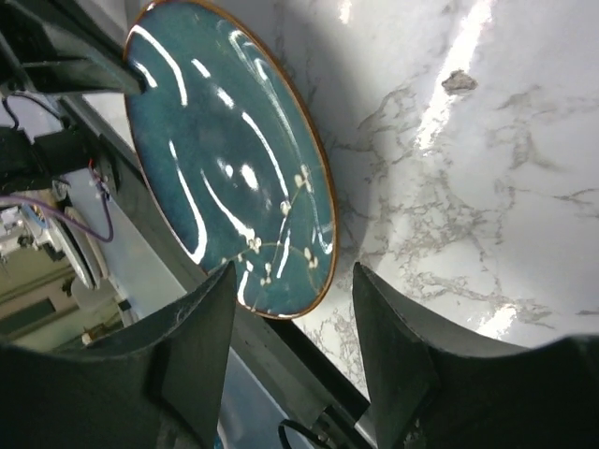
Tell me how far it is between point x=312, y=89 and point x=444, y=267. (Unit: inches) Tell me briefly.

Around 4.4 inches, point to point.

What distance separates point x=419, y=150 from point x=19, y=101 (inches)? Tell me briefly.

Somewhere around 33.4 inches.

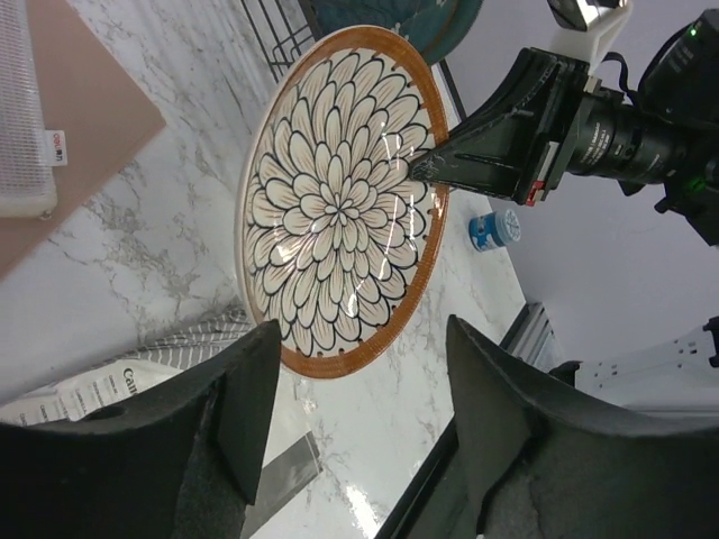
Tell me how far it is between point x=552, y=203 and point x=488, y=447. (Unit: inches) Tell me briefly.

Around 35.2 inches, point to point.

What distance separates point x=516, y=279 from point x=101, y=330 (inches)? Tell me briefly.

Somewhere around 30.4 inches.

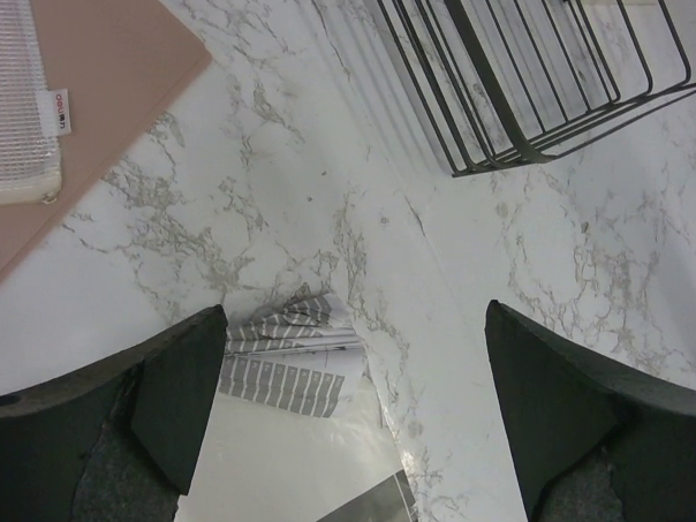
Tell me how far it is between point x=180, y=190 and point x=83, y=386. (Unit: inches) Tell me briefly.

Around 9.1 inches, point to point.

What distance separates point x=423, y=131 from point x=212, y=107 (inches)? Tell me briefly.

Somewhere around 6.4 inches.

